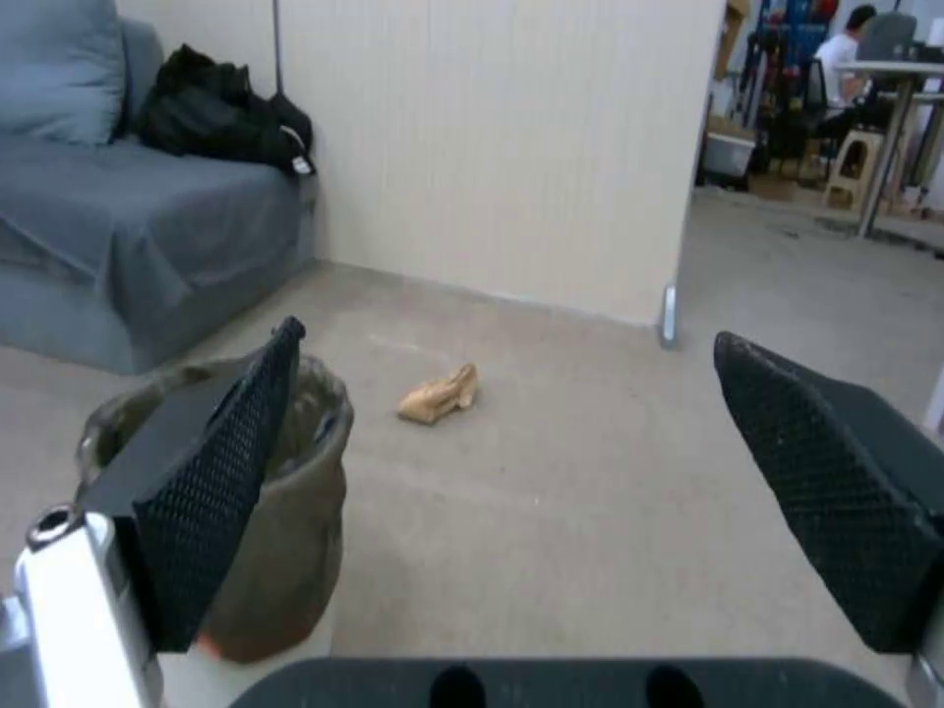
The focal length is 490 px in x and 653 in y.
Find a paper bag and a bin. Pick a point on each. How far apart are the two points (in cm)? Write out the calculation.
Paper bag: pixel (440, 396), depth ≈ 103.0 cm
Bin: pixel (304, 551), depth ≈ 45.8 cm
Offset across the image ≈ 11.4 cm
Depth offset = 103.0 - 45.8 = 57.2 cm
Distance = √(offset across the image² + depth offset²) = √(11.4² + 57.2²) = 58.3 cm
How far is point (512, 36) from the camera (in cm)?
141.5
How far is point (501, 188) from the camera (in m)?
1.543
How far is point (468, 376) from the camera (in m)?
1.093
